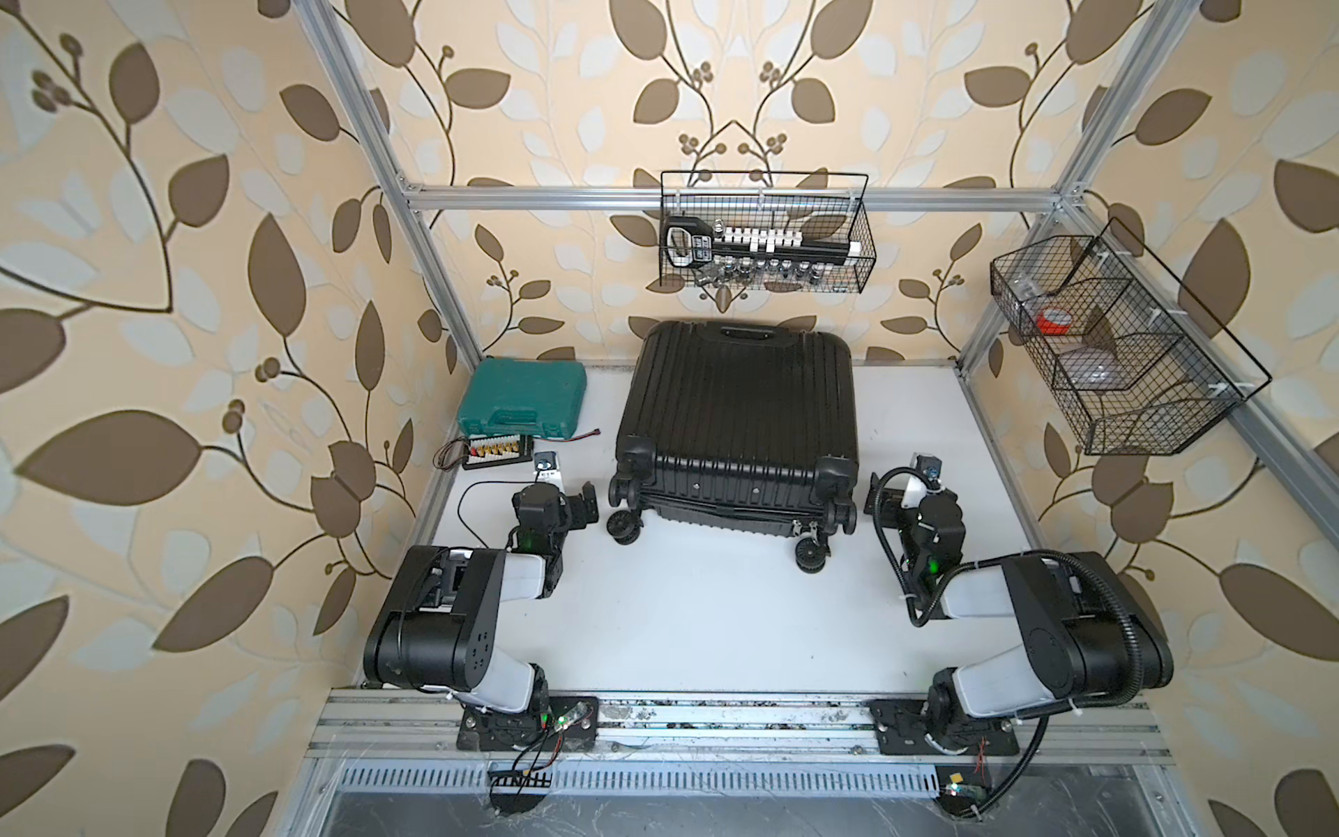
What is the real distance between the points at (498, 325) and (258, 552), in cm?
68.4
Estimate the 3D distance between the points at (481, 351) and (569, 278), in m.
0.330
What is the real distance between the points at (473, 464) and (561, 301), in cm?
39.9
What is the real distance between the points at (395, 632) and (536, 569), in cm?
22.6
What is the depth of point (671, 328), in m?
0.996
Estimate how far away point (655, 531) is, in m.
0.961
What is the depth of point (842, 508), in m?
0.783
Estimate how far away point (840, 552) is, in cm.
92.3
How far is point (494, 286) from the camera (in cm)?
111.2
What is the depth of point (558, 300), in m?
1.141
